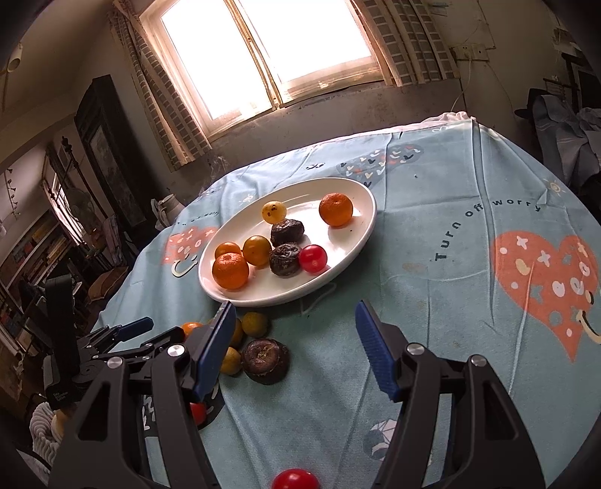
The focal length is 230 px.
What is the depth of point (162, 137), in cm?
102.8
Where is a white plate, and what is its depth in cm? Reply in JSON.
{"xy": [343, 243], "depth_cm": 27.0}
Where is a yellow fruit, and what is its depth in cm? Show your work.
Pixel: (255, 323)
Edge pixels: (241, 321), (267, 327)
Span in pixels = sqrt((267 - 241)^2 + (327 - 321)^2) = 27 px
True span: about 2.6 cm
Distance = focal length * true span / span in pixels = 230 * 2.6 / 27 = 22.1 cm
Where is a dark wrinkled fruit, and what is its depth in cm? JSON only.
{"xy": [266, 359], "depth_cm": 17.5}
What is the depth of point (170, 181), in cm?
146.8
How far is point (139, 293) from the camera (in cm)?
37.2
